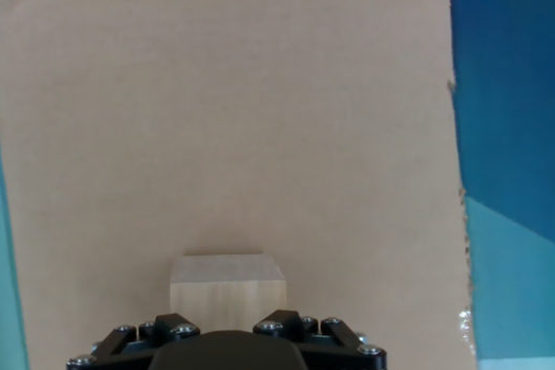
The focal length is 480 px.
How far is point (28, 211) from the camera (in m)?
0.291
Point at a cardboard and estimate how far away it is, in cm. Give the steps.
Position in the image: (224, 127)
Edge pixels: (9, 190), (457, 190)
Span in pixels = 457 − 9 = 448 px
Physical span ≈ 28.0 cm
Distance = focal length × physical span / span in pixels = 480 × 28.0 / 448 = 30.0 cm
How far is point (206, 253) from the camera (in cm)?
29.8
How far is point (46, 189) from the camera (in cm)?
29.1
